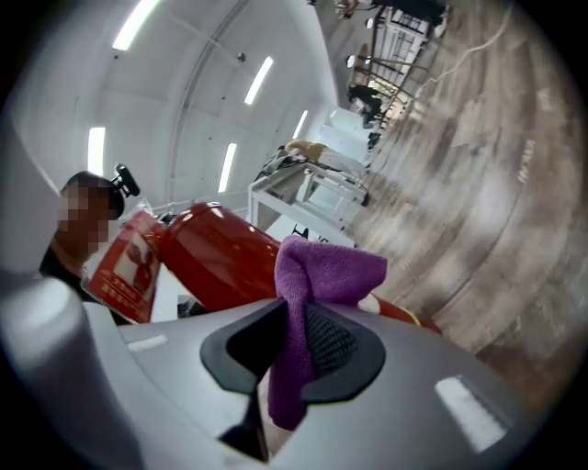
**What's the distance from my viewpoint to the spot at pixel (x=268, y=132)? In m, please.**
Close to 4.23 m.

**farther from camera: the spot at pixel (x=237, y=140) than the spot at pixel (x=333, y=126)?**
nope

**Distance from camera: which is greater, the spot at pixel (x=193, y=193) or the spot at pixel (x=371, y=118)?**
My answer is the spot at pixel (x=193, y=193).

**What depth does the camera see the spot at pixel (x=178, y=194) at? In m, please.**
Its depth is about 2.62 m.

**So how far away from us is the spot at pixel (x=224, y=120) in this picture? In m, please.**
2.63 m, roughly.

